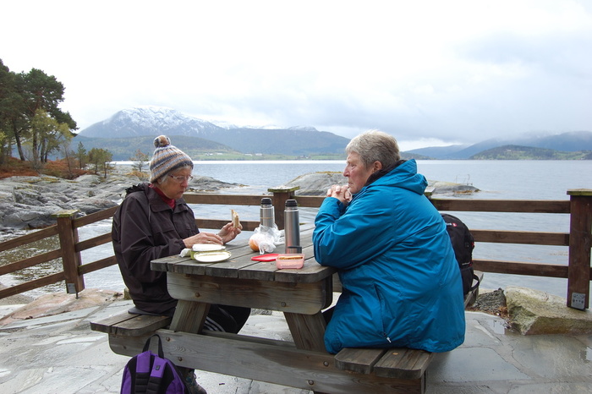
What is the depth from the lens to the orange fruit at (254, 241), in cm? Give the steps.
Edge pixels: (253, 234), (255, 252)
Physical size across the line of sight ≈ 11.4 cm
Apparent size = √((255 - 253)² + (252 - 234)²) = 18 px
Focal length ≈ 450 px
Depth = focal length × physical size / apparent size = 450 × 11.4 / 18 = 285.0 cm
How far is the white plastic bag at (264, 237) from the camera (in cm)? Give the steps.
Edge pixels: (248, 241), (284, 241)
Physical size across the line of sight ≈ 23.5 cm
Apparent size = 284 - 248 = 36 px
Depth = focal length × physical size / apparent size = 450 × 23.5 / 36 = 293.8 cm
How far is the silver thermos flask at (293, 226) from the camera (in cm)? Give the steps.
Edge pixels: (291, 198), (294, 253)
Physical size across the line of sight ≈ 32.3 cm
Apparent size = √((294 - 291)² + (253 - 198)²) = 55 px
Depth = focal length × physical size / apparent size = 450 × 32.3 / 55 = 264.3 cm
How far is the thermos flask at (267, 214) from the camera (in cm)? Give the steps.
Edge pixels: (265, 197), (268, 227)
Physical size across the line of sight ≈ 21.0 cm
Apparent size = √((268 - 265)² + (227 - 197)²) = 30 px
Depth = focal length × physical size / apparent size = 450 × 21.0 / 30 = 315.0 cm
